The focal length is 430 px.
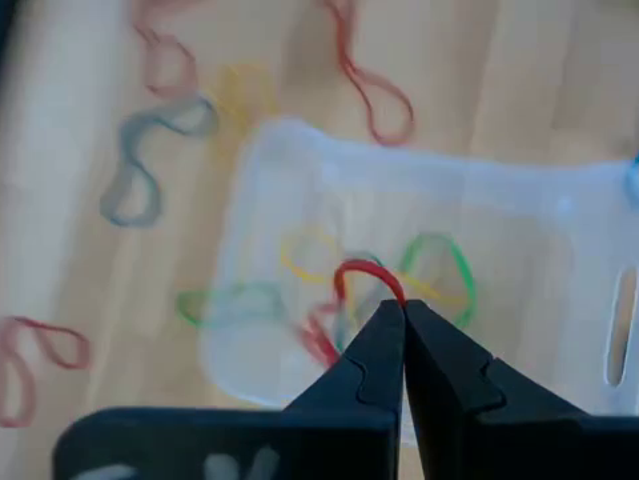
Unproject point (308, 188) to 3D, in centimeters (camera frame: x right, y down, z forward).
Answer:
(-0.7, -3.5, 29.7)

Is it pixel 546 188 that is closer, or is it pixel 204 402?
pixel 546 188

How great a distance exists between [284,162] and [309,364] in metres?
0.14

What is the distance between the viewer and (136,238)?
32.8cm

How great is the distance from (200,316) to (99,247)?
99 mm

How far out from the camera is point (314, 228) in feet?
0.96

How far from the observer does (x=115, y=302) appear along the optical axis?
32.6 centimetres

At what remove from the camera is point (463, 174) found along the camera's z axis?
27.2 cm

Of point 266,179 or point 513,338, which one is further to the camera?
point 266,179

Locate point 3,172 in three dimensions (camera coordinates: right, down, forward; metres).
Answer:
(-0.256, -0.054, 0.366)

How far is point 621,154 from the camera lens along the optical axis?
0.25 metres

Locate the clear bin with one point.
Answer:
[543, 252]

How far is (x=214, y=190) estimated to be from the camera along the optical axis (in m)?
0.32

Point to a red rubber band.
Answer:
[365, 264]

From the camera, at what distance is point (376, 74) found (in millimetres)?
295

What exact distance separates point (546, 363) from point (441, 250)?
9.1 centimetres

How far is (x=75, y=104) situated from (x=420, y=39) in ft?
0.89

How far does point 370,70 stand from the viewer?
296 mm

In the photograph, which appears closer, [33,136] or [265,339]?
[265,339]
